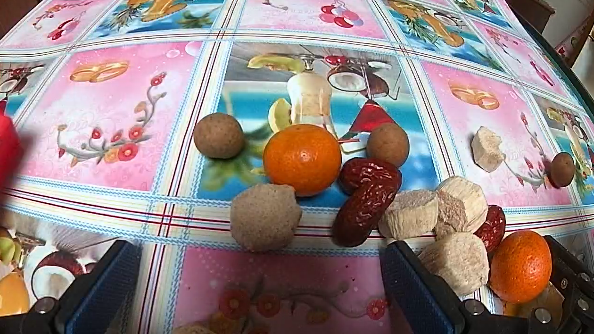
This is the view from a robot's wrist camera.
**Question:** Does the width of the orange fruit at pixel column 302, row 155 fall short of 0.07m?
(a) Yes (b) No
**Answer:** (a)

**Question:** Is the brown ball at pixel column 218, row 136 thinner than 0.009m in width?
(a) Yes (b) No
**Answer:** (b)

